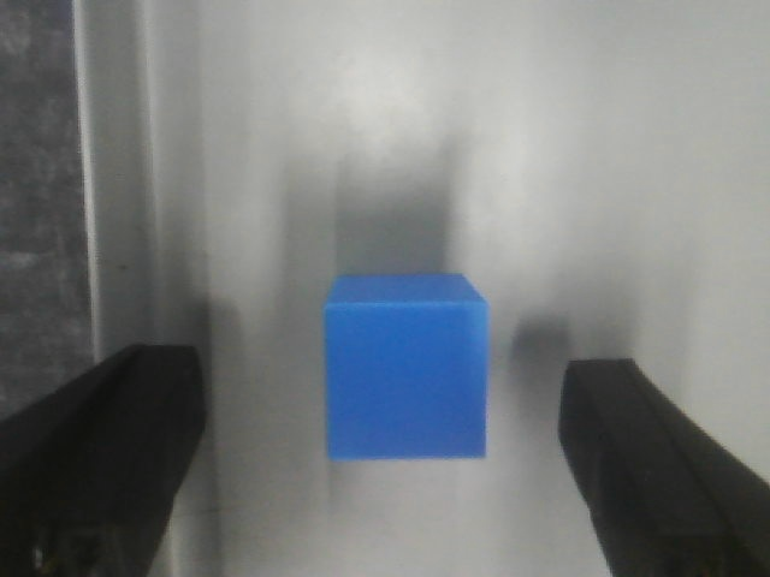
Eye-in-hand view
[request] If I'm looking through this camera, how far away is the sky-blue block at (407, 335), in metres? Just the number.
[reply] 0.122
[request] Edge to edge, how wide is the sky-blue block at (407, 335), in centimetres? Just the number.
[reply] 3.3
